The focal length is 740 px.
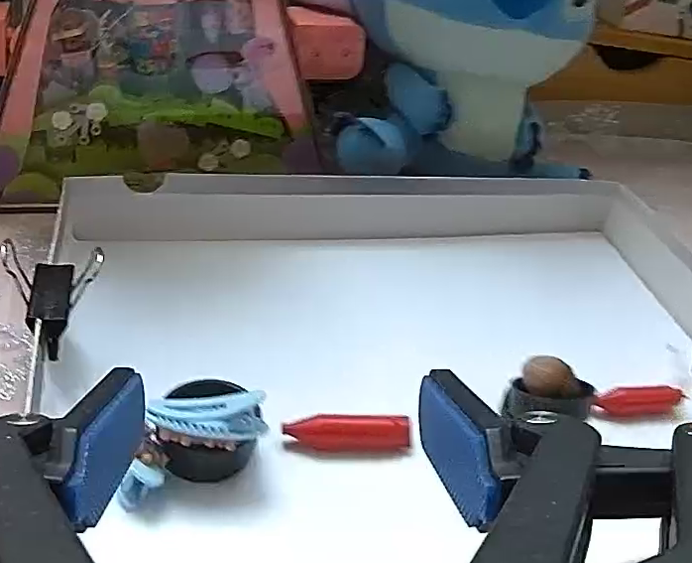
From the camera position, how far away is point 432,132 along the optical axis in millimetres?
391

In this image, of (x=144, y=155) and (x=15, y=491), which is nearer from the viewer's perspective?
(x=15, y=491)

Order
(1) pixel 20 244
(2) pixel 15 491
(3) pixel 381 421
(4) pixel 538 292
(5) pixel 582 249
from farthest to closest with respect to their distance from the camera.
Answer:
1. (5) pixel 582 249
2. (4) pixel 538 292
3. (1) pixel 20 244
4. (3) pixel 381 421
5. (2) pixel 15 491

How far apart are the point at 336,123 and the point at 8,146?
169mm

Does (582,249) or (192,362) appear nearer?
(192,362)

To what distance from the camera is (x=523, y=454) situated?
0.104 metres

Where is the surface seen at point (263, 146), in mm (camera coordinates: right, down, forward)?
(-43, -70, 379)

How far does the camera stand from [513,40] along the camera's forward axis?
36.9cm

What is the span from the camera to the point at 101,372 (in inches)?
10.35

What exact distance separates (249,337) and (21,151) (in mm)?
153

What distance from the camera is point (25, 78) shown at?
320 mm

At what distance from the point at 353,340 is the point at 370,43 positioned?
18.0 cm

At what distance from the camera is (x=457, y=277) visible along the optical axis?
1.173 ft

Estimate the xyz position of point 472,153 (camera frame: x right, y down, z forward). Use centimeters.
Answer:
(7.0, -7.0, 40.1)

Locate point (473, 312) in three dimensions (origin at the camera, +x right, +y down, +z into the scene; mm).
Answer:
(58, 14, 337)

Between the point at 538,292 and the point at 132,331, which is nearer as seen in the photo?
the point at 132,331

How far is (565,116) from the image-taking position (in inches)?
20.14

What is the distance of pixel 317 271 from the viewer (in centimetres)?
34.6

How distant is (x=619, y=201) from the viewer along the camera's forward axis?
40.3 centimetres

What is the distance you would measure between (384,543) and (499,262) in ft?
0.610

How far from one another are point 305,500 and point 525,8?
0.266 metres

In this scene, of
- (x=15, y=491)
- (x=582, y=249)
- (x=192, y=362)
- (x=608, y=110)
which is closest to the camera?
(x=15, y=491)

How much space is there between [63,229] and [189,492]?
0.139 m
